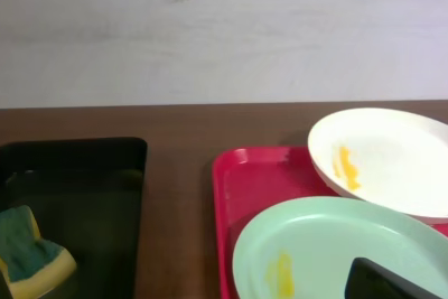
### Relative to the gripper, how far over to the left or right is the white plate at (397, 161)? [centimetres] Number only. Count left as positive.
-26.2

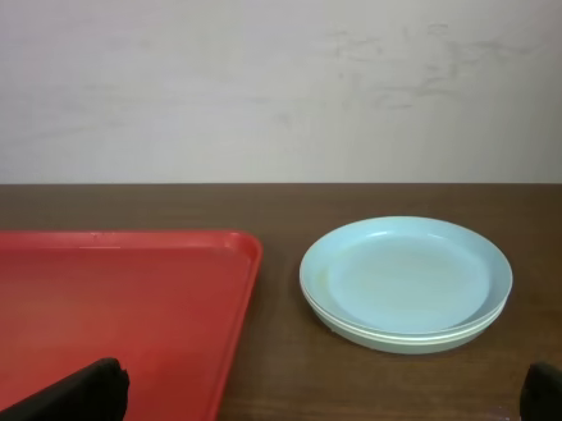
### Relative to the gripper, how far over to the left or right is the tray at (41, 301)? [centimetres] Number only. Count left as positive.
26.6

